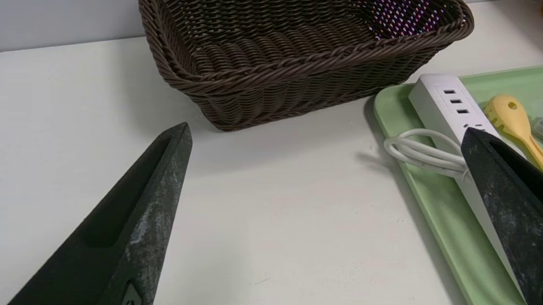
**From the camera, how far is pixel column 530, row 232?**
8.1 centimeters

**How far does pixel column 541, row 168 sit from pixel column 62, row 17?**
54.3 centimeters

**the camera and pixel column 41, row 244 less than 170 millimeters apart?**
no

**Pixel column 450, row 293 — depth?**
27.4 centimeters

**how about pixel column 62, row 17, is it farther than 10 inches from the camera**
yes

